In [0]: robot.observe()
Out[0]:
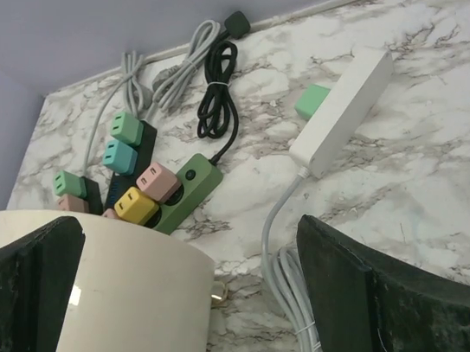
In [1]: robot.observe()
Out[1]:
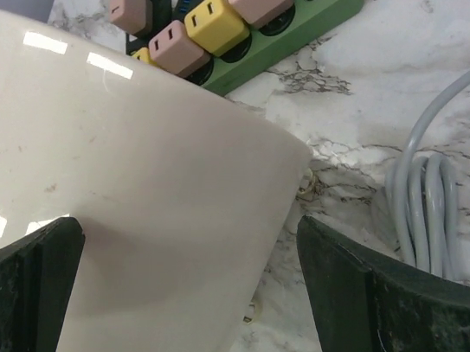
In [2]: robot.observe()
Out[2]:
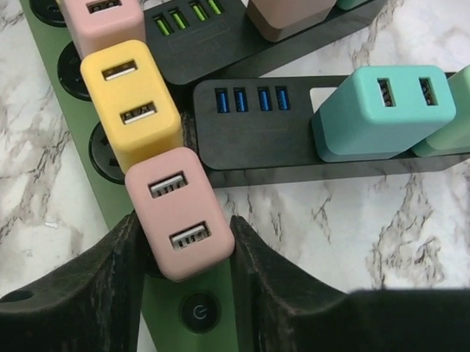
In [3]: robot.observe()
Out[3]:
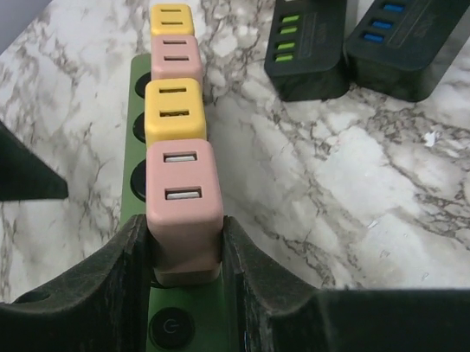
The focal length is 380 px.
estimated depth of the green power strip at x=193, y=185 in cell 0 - 0.505 m
